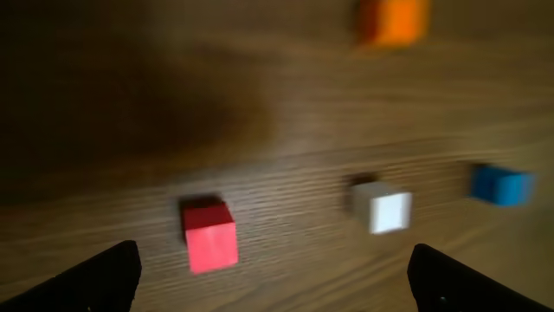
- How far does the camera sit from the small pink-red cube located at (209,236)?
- 143 millimeters from the camera.
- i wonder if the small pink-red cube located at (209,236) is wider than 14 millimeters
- yes
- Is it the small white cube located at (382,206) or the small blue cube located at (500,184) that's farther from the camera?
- The small blue cube is deeper.
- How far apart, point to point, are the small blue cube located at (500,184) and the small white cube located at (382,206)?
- Best guess: 121 millimeters.
